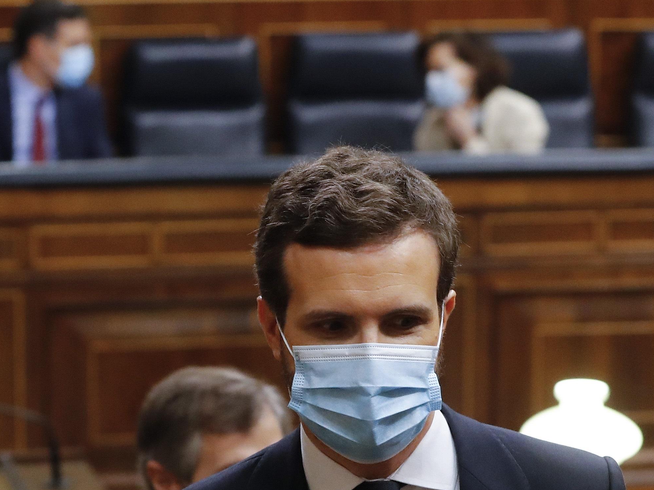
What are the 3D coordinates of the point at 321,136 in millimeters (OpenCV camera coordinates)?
(-19, -360, 8056)

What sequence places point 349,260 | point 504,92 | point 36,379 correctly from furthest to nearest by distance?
point 504,92, point 36,379, point 349,260

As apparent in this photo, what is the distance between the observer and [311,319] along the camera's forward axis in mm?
1765

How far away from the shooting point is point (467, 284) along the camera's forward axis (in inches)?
216

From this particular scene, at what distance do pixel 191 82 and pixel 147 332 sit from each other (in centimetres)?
267

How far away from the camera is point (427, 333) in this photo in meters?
1.80

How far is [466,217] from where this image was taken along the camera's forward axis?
5542 mm

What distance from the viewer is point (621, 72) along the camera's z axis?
8717 millimetres

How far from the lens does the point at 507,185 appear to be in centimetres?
557

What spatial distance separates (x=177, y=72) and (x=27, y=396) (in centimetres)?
275

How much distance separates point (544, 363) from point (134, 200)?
38.9 inches

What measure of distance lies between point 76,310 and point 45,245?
0.54ft

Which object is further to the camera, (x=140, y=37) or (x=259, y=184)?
(x=140, y=37)

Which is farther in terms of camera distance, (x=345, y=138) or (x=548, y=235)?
(x=345, y=138)

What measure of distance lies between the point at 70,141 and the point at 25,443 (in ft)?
6.04

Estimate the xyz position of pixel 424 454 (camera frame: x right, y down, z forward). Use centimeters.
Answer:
(7, 15, 176)

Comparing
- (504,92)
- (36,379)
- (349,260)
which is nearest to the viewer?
(349,260)

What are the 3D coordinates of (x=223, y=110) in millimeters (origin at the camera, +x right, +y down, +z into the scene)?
(-338, -443, 7980)

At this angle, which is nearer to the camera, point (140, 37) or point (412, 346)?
point (412, 346)

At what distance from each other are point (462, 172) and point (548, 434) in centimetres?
221

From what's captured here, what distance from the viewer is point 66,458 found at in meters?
4.55

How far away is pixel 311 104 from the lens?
812 centimetres

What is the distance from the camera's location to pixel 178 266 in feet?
17.8
